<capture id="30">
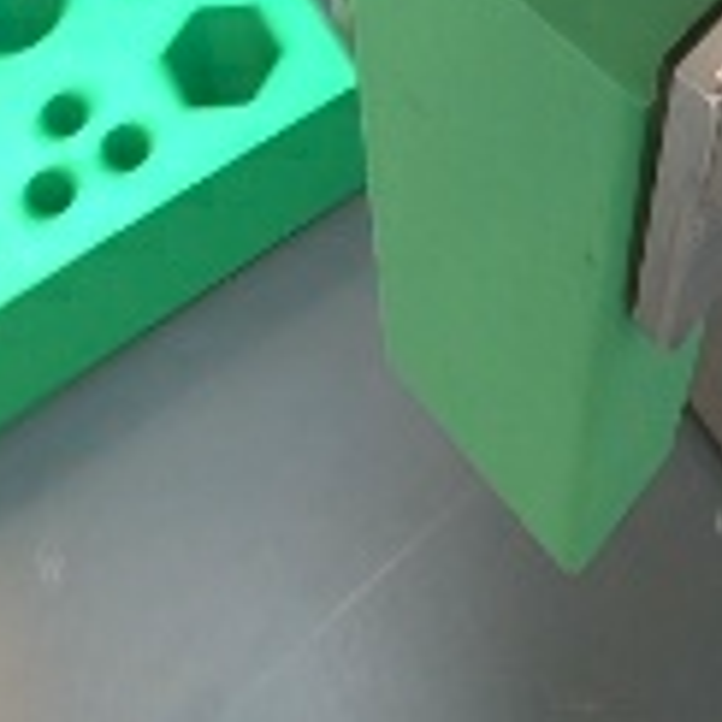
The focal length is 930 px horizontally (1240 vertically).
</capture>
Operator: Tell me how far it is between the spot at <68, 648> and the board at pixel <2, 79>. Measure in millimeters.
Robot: 182
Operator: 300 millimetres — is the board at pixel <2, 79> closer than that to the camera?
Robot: No
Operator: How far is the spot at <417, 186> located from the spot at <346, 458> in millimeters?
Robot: 224
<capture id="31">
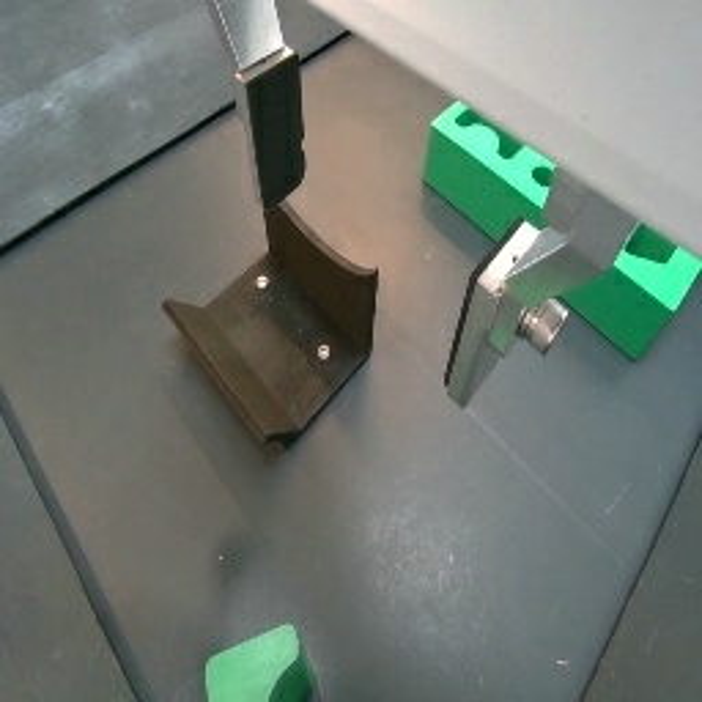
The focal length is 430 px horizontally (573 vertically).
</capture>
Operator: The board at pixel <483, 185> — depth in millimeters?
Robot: 382
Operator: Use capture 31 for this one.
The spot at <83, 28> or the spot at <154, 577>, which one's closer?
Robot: spot at <154, 577>
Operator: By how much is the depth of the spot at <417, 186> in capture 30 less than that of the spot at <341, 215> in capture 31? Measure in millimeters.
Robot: 258
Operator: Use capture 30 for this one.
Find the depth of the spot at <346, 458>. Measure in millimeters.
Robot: 374
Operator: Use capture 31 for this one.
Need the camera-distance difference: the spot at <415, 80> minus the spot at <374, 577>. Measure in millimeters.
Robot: 249
